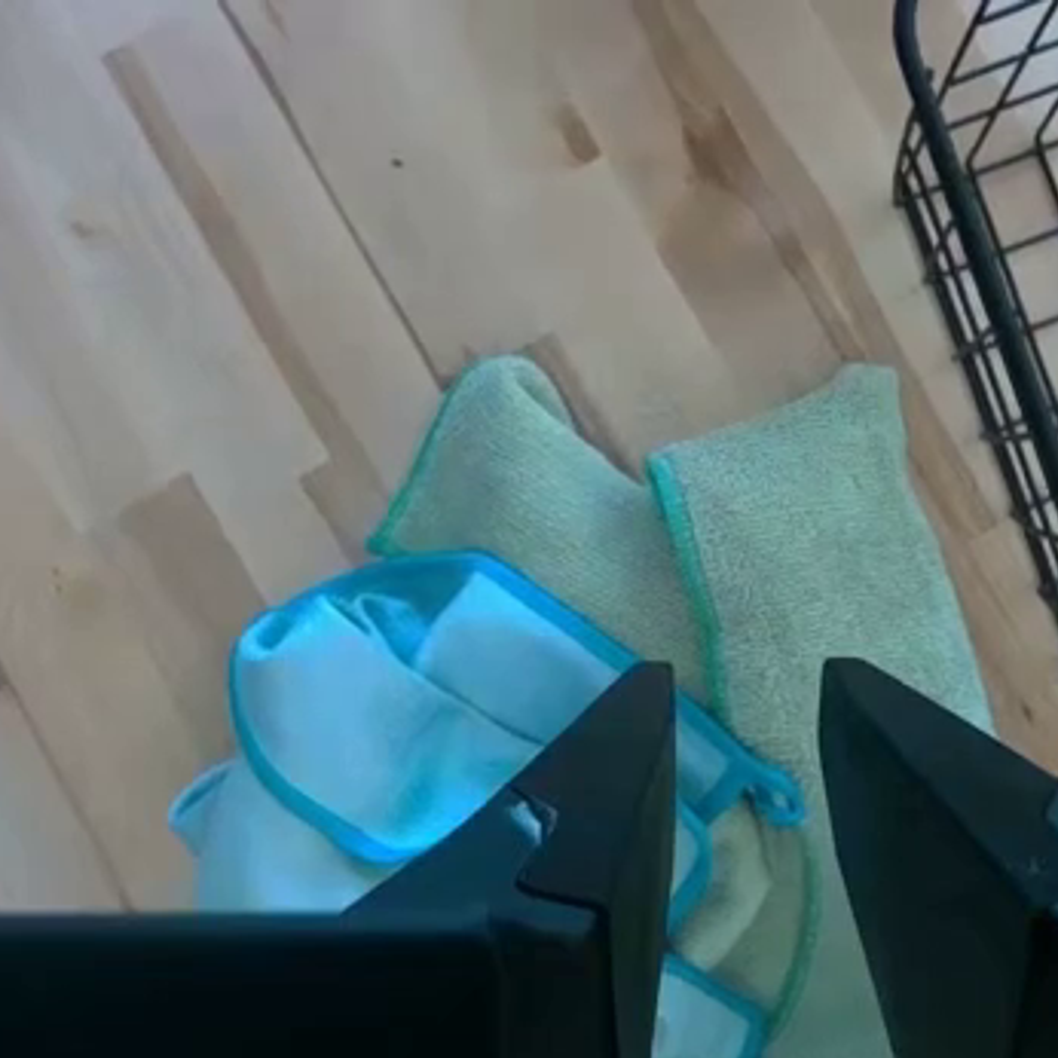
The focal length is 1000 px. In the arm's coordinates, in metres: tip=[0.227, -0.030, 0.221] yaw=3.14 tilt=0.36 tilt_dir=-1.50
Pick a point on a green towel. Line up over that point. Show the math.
Green towel: pixel (811, 567)
Going straight down, the gripper lands at: (733, 613)
Error right in the image: about 0.023 m
Error up in the image: about 0.013 m
Image right, in the arm's axes = (cos(yaw), sin(yaw)) = (cos(3.14), sin(3.14)) = (-1.000, 0.002)
Image up, in the arm's axes = (-sin(yaw), cos(yaw)) = (-0.002, -1.000)
Move = error right * image right + error up * image up = 0.023 * (-1.000, 0.002) + 0.013 * (-0.002, -1.000) = (-0.023, -0.013) m
Goal = tip + move = (0.227, -0.030) + (-0.023, -0.013) = (0.204, -0.043) m
Length of the move = sqrt((-0.023)^2 + (-0.013)^2) = 0.026 m
Lined up to begin with (within 0.02 m)? 0.026 >= 0.02, so no
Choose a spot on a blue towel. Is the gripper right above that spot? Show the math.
Blue towel: pixel (414, 710)
Going straight down, the gripper lands at: (733, 613)
Error right in the image: about -0.091 m
Error up in the image: about -0.028 m
Image right, in the arm's axes = (cos(yaw), sin(yaw)) = (cos(3.14), sin(3.14)) = (-1.000, 0.002)
Image up, in the arm's axes = (-sin(yaw), cos(yaw)) = (-0.002, -1.000)
Move = error right * image right + error up * image up = -0.091 * (-1.000, 0.002) + (-0.028) * (-0.002, -1.000) = (0.091, 0.028) m
Goal = tip + move = (0.227, -0.030) + (0.091, 0.028) = (0.318, -0.002) m
Length of the move = sqrt(0.091^2 + 0.028^2) = 0.095 m
Lined up (within 0.02 m)? 0.095 >= 0.02, so no
